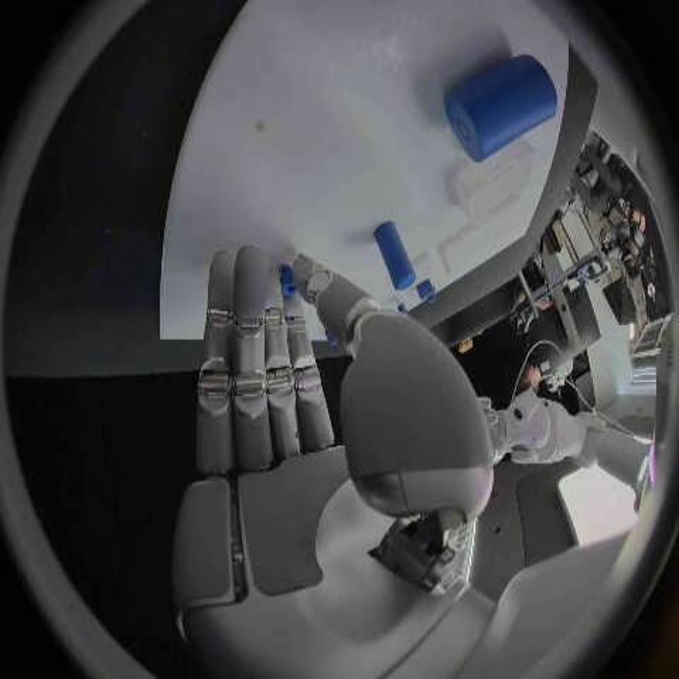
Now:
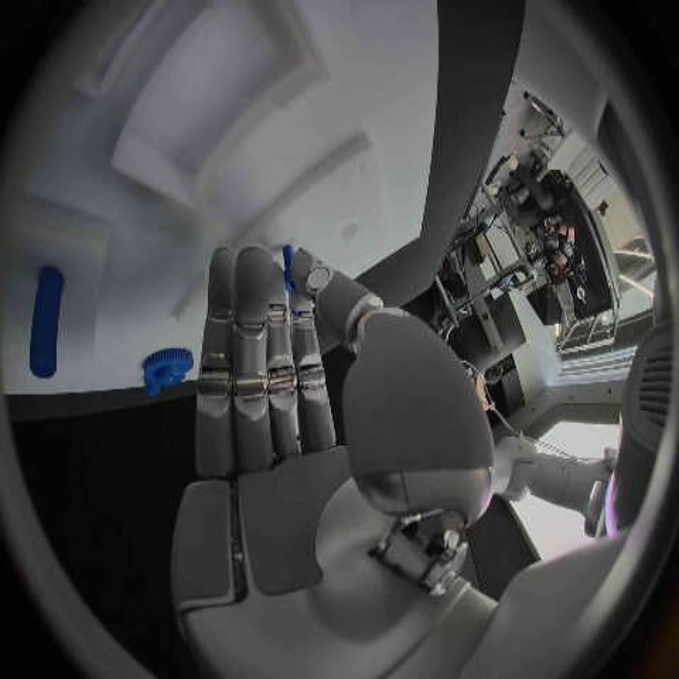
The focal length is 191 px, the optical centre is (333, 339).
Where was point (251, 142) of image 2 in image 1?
[481, 193]
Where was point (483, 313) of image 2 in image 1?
[561, 304]
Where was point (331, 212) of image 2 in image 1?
[489, 226]
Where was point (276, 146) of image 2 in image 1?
[487, 196]
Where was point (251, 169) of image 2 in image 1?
[475, 205]
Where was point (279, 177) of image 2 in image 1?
[481, 209]
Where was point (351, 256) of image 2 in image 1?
[484, 251]
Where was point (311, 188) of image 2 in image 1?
[489, 215]
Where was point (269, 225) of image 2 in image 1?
[465, 232]
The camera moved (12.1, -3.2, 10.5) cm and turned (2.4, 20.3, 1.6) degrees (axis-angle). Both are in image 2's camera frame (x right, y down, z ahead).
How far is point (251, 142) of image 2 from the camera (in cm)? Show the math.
In image 1: (481, 193)
Lens distortion: too large to triangulate
Depth by eye ≈ 6.5 cm
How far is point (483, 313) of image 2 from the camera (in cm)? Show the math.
In image 1: (561, 304)
Lens distortion: too large to triangulate
Depth by eye ≈ 94.4 cm
